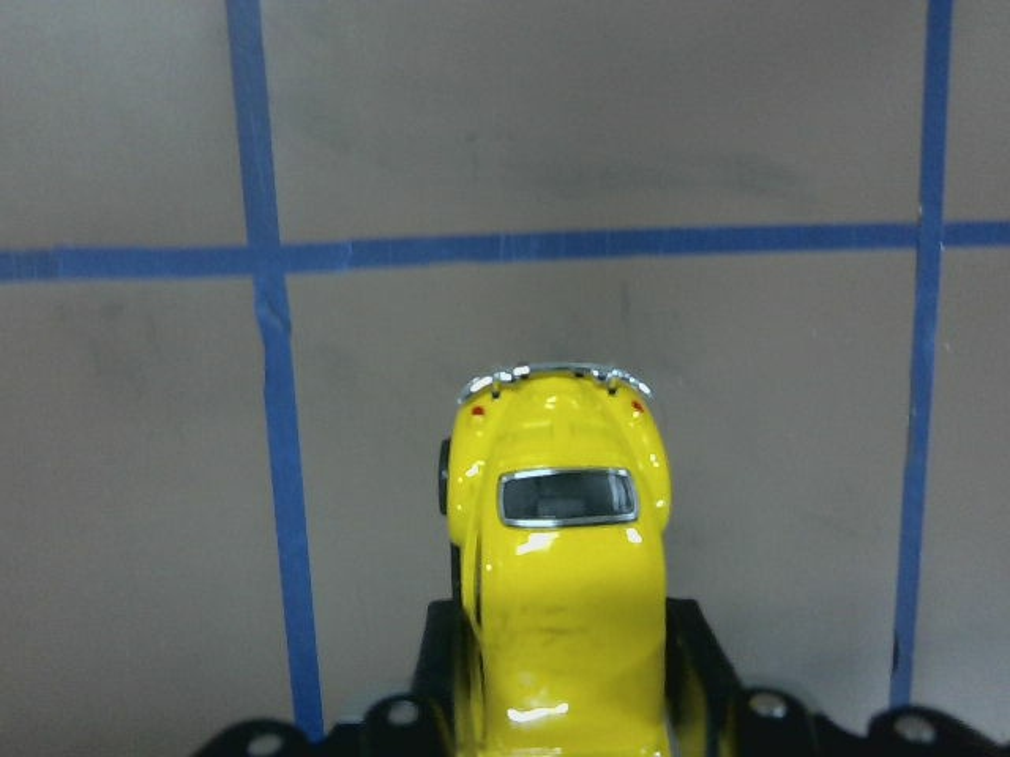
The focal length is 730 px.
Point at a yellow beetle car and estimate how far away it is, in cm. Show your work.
Position in the image: (556, 492)
Opposite edges: (458, 560), (664, 558)
Size in the image = sqrt((664 - 458)**2 + (560 - 558)**2) = 206 px
Actual size ~ 4.1 cm
Depth = focal length * actual size / size in the image = 730 * 4.1 / 206 = 14.5 cm
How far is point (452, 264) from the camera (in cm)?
24.7
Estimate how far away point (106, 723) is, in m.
0.253
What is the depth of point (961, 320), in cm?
28.3
